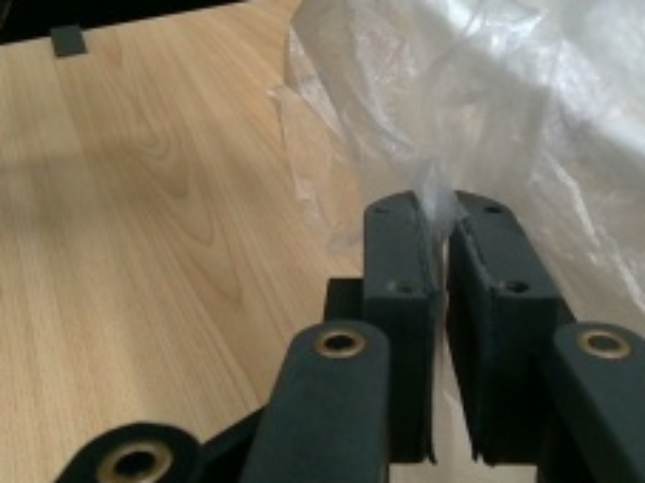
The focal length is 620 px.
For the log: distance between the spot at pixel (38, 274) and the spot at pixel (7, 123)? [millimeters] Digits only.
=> 135
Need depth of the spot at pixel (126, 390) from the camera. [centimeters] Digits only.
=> 23.7
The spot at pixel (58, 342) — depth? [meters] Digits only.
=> 0.254
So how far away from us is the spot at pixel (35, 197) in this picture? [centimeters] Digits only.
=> 32.1
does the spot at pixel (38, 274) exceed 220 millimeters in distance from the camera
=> Yep
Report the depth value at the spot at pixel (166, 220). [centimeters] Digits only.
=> 30.5
